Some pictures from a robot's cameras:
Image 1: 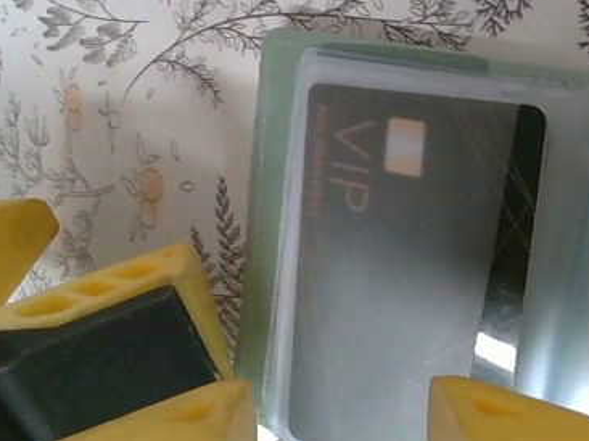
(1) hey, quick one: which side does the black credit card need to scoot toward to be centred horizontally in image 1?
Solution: Left
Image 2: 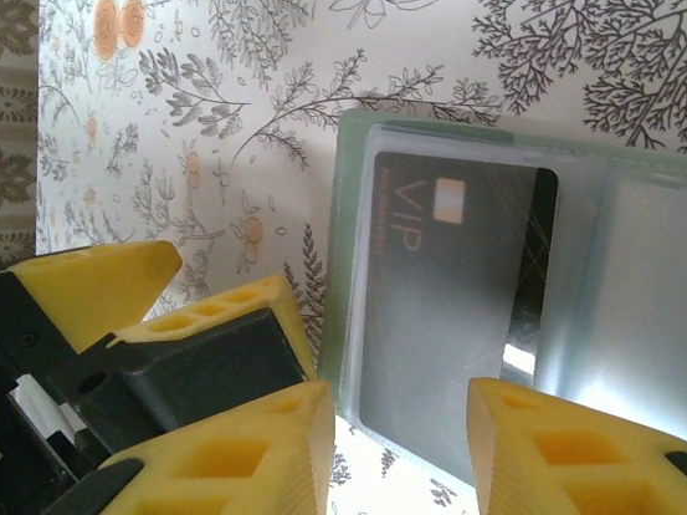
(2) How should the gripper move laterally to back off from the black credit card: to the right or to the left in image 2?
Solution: Left
